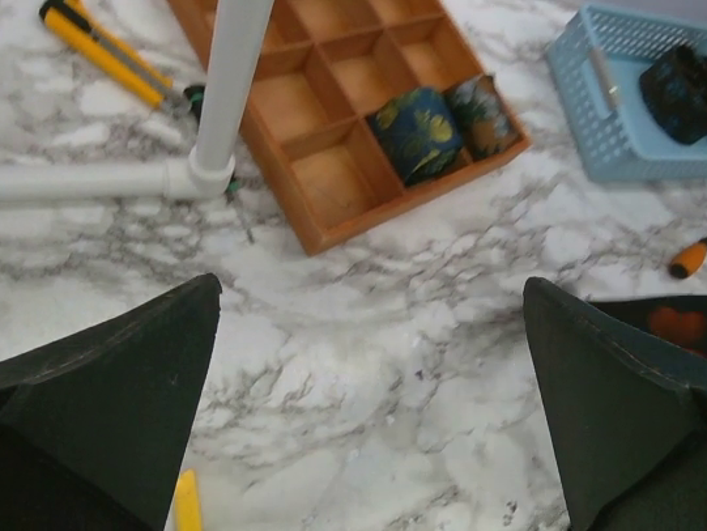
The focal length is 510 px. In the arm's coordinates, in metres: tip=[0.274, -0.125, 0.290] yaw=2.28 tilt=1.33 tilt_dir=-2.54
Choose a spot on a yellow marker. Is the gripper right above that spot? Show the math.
Yellow marker: at (187, 505)
Spot straight below the gripper: (235, 394)
Gap right in the image ≈ -0.023 m
Gap up in the image ≈ -0.073 m
Image right, in the arm's axes = (cos(yaw), sin(yaw)) = (cos(2.28), sin(2.28)) = (-0.651, 0.759)
Image up, in the arm's axes = (-sin(yaw), cos(yaw)) = (-0.759, -0.651)
Move = gap right × image right + gap up × image up = -0.023 × (-0.651, 0.759) + (-0.073) × (-0.759, -0.651) = (0.070, 0.030) m
Target = tip + move = (0.274, -0.125) + (0.070, 0.030) = (0.344, -0.095) m
Length of the move = √(0.070² + 0.030²) = 0.076 m
Lined up (within 0.02 m)? 0.076 ≥ 0.02, so no
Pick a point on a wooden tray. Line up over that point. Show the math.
Wooden tray: at (361, 33)
Spot straight below the gripper: (235, 394)
Gap right in the image ≈ 0.069 m
Gap up in the image ≈ 0.332 m
Image right, in the arm's axes = (cos(yaw), sin(yaw)) = (cos(2.28), sin(2.28)) = (-0.651, 0.759)
Image up, in the arm's axes = (-sin(yaw), cos(yaw)) = (-0.759, -0.651)
Move = gap right × image right + gap up × image up = 0.069 × (-0.651, 0.759) + 0.332 × (-0.759, -0.651) = (-0.297, -0.164) m
Target = tip + move = (0.274, -0.125) + (-0.297, -0.164) = (-0.023, -0.289) m
Length of the move = √((-0.297)² + (-0.164)²) = 0.339 m
Already lined up (within 0.02 m)? 0.339 ≥ 0.02, so no
